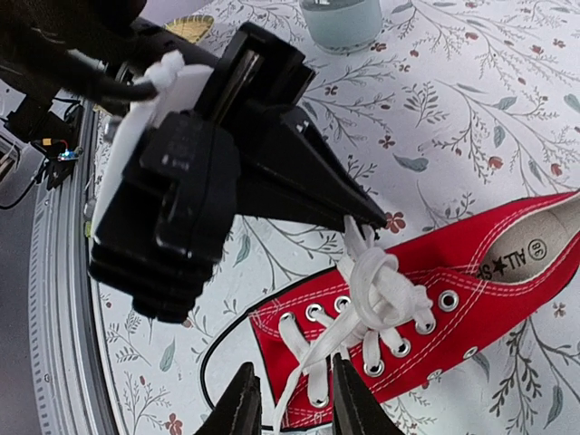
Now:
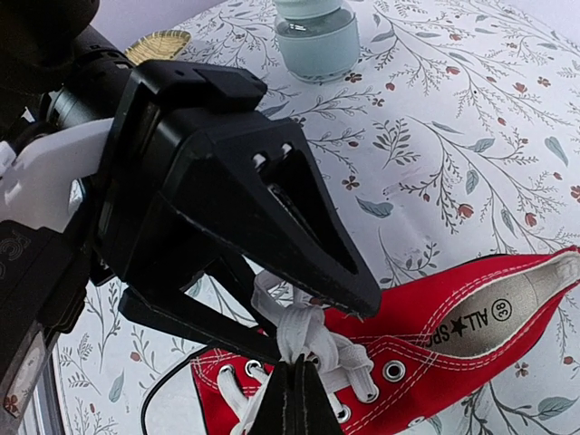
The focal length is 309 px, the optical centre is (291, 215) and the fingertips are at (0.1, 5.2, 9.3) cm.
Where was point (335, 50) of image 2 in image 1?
[359, 21]
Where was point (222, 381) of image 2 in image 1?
[284, 328]
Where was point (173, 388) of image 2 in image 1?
[233, 342]
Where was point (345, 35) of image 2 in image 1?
[367, 7]
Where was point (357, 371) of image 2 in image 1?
[415, 305]
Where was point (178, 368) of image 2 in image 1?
[235, 323]
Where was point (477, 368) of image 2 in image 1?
[523, 294]
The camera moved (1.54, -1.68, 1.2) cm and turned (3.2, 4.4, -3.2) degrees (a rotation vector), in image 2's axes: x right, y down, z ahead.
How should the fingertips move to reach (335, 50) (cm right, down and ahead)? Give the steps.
In image 1: (359, 21)
Lens distortion: too large to triangulate
Depth: about 25.3 cm
Right of the camera: about 4.1 cm
Down from the camera: about -15.1 cm
Offset = (right, down, depth) - fingertips = (4.1, -15.1, 25.3) - (0.1, 5.2, 9.3) = (4.0, -20.3, 16.0) cm
Between the fingers? no
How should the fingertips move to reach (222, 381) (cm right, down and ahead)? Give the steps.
In image 1: (284, 328)
Lens distortion: too large to triangulate
Depth: about 13.6 cm
Right of the camera: about -3.4 cm
Down from the camera: about 8.2 cm
Offset = (right, down, depth) - fingertips = (-3.4, 8.2, 13.6) - (0.1, 5.2, 9.3) = (-3.5, 3.0, 4.3) cm
Between the fingers? no
